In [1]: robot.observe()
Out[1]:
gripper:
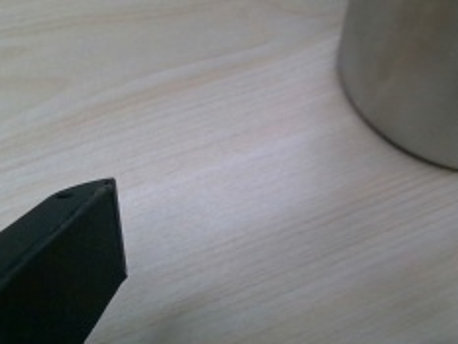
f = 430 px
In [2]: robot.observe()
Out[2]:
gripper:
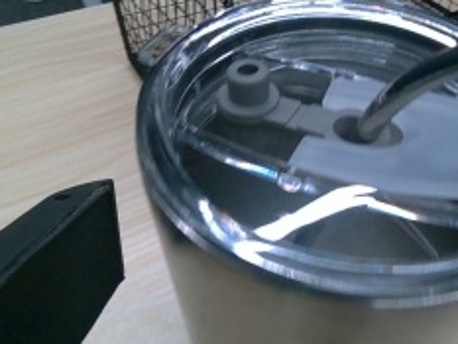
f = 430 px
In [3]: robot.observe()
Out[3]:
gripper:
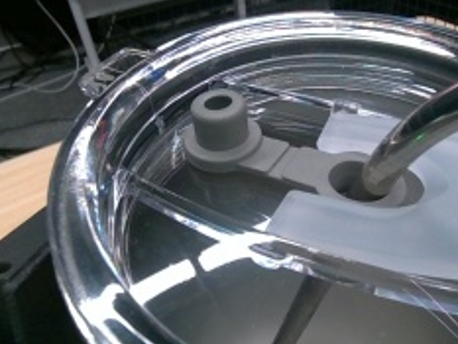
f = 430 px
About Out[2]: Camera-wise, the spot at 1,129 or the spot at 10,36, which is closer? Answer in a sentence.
The spot at 1,129 is closest.

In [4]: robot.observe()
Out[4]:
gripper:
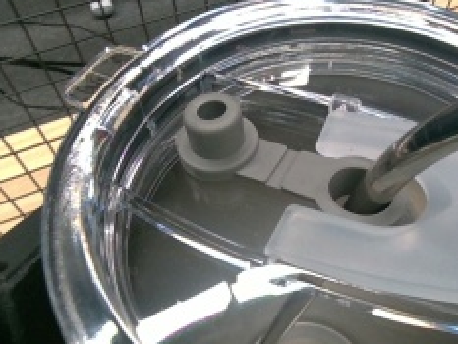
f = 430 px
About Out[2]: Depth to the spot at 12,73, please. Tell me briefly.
390 mm, roughly.

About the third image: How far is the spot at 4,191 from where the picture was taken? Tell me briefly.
Around 454 mm.

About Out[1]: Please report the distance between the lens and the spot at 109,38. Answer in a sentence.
That's 169 mm.

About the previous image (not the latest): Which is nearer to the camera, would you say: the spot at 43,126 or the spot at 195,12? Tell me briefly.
The spot at 43,126, by the look of it.

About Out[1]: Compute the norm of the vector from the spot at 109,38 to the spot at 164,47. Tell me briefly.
About 22 mm.

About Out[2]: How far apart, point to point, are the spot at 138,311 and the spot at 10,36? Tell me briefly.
Just about 320 mm.

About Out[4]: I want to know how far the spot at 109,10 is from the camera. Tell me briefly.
Roughly 1543 mm.

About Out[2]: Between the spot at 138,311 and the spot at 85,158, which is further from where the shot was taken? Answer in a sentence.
My answer is the spot at 85,158.

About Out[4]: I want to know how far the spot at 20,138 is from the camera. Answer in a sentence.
I'd estimate 320 mm.

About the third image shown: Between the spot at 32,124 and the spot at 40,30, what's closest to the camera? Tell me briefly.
Closer: the spot at 32,124

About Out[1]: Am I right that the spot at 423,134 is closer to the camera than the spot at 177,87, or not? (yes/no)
yes

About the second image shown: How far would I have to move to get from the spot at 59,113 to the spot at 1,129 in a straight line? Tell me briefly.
Estimated: 41 mm.

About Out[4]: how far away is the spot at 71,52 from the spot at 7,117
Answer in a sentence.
The distance is about 307 mm.

